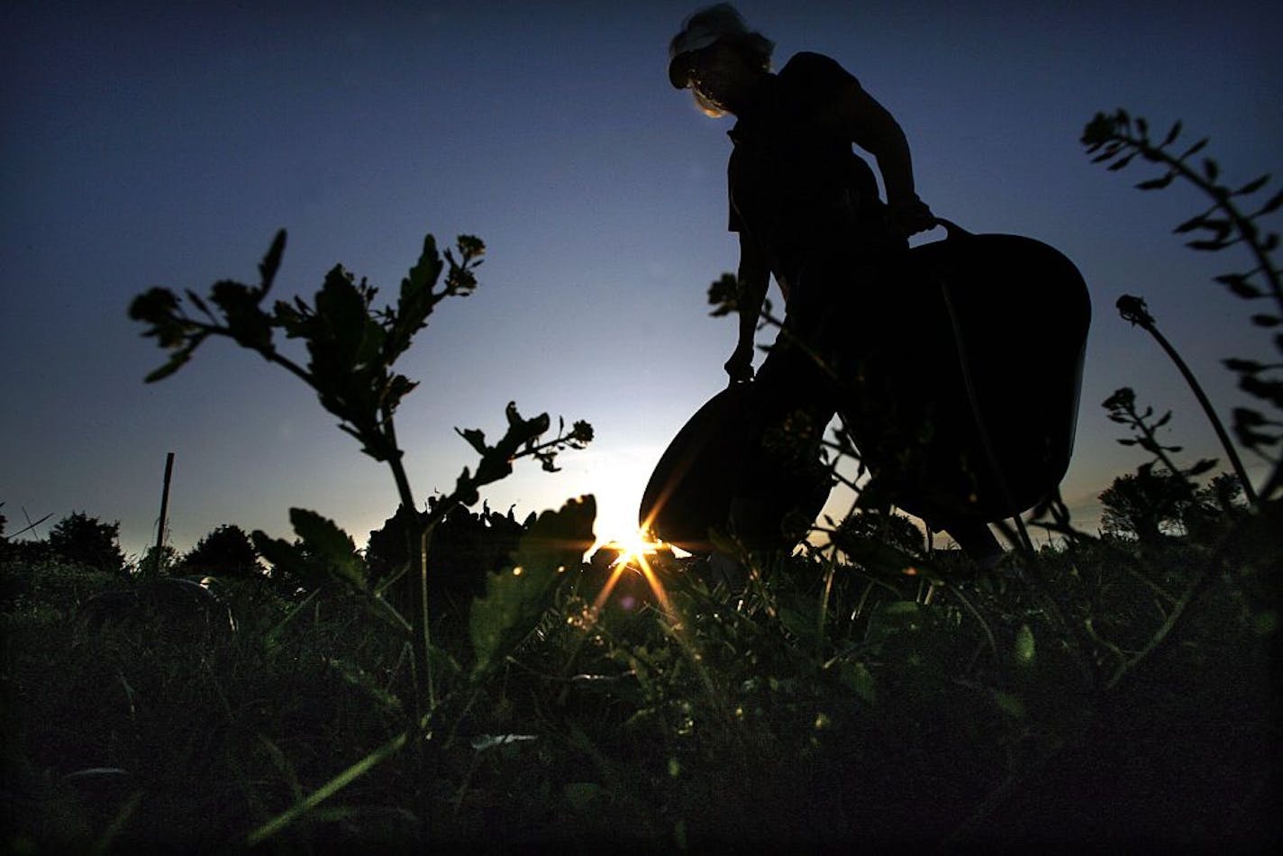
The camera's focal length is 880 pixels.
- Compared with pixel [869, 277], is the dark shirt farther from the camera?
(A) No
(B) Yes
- B
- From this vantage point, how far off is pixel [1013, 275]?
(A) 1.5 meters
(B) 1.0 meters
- A
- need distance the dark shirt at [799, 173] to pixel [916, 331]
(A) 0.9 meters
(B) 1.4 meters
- A
